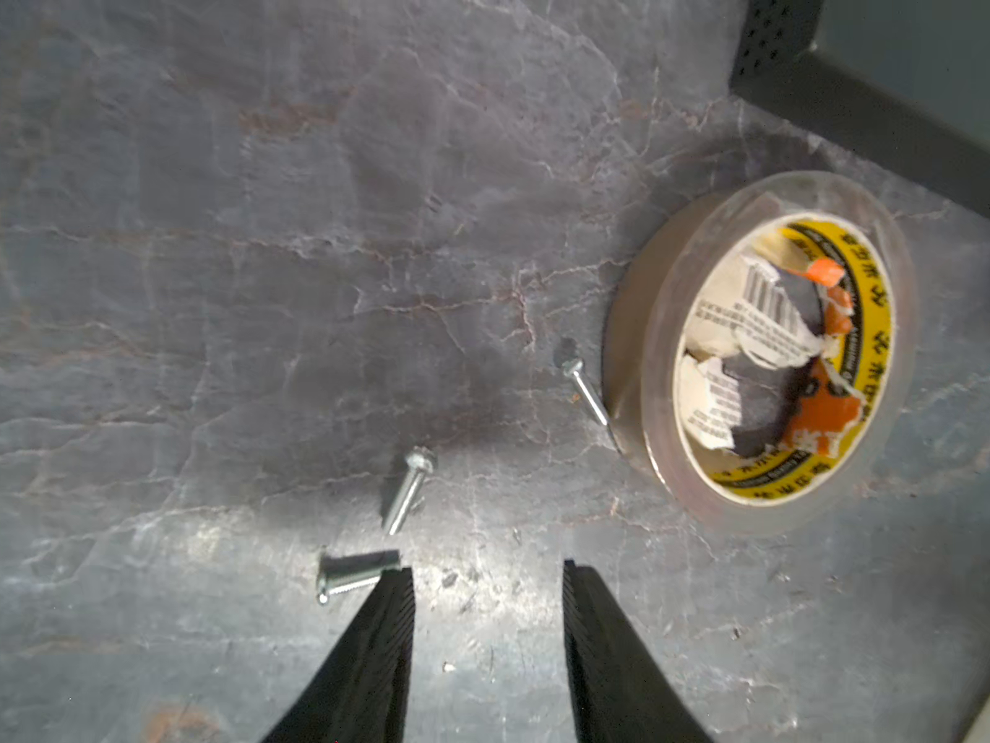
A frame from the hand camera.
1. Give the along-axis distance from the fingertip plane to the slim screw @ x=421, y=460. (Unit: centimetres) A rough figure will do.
3
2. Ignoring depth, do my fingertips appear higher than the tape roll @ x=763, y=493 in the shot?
no
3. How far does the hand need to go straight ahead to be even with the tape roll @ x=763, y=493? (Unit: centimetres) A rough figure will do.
4
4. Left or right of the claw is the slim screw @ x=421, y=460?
left
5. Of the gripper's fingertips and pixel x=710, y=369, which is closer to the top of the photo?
pixel x=710, y=369
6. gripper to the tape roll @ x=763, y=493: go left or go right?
right
